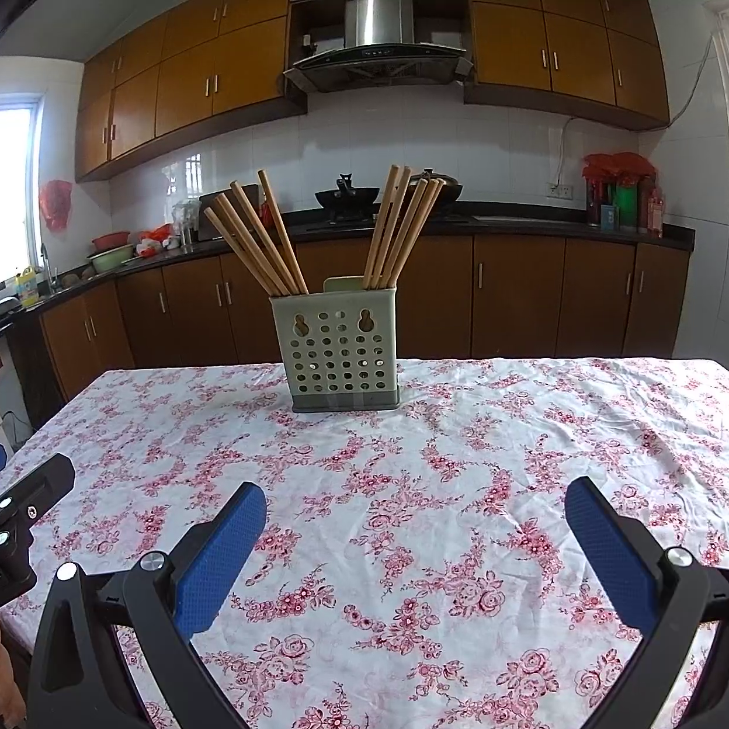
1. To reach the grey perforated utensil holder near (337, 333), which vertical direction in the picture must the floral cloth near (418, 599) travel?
Up
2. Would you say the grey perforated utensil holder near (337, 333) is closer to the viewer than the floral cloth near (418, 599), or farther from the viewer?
Farther
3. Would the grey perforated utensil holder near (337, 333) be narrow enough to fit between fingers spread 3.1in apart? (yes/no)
No
